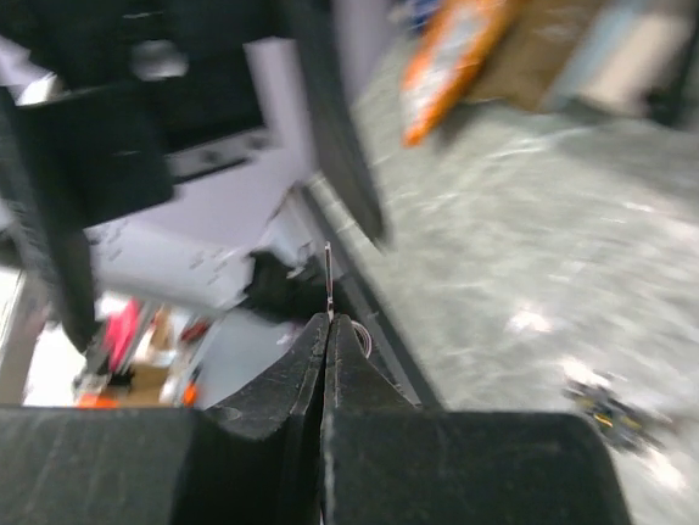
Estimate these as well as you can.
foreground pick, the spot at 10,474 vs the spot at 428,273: spot at 10,474
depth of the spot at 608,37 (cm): 40.9
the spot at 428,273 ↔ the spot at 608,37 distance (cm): 28.8
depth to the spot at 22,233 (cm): 13.2
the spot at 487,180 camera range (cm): 52.5
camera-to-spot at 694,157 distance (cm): 36.4
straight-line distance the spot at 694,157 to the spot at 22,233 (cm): 43.1
